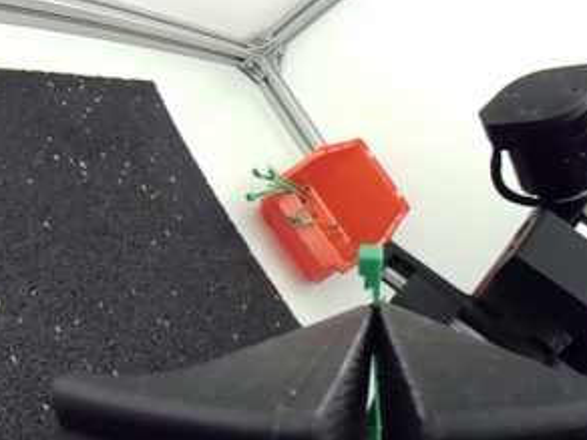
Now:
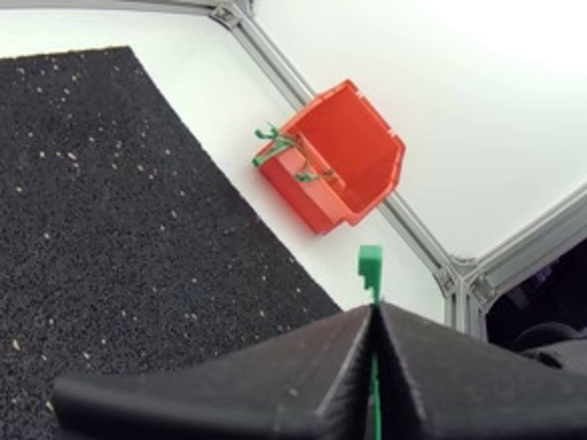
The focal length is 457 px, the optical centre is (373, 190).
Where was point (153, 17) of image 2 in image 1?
[183, 60]
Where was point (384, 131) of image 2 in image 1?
[391, 191]
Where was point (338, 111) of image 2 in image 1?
[345, 166]
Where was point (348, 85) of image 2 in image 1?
[359, 144]
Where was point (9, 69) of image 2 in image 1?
[40, 81]
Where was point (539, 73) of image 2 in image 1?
hidden
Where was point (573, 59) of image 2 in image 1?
hidden
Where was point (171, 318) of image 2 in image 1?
[144, 319]
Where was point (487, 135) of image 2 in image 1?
[494, 204]
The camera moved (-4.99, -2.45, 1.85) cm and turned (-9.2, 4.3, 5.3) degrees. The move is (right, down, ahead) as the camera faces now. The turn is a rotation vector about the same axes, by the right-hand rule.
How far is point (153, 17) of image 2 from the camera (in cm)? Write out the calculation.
In image 1: (183, 60)
Lens distortion: too large to triangulate
Depth ≈ 57.0 cm
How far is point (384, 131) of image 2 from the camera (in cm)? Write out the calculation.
In image 1: (391, 191)
Lens distortion: small
Without the rotation = (391, 191) rotated by (9.2, -4.3, -5.3) degrees = (353, 117)
Disparity in x = 353 - 384 = -31 px
Pixels from centre = 353 - 373 = -20 px
Depth = (focal length × move right - pixels from centre × move ahead) / disparity = (457 × (-4.99) - (-20) × 1.85) / (-31) = (-2280.43 - (-37)) / (-31) = -2243.43 / (-31) = 72.4 cm
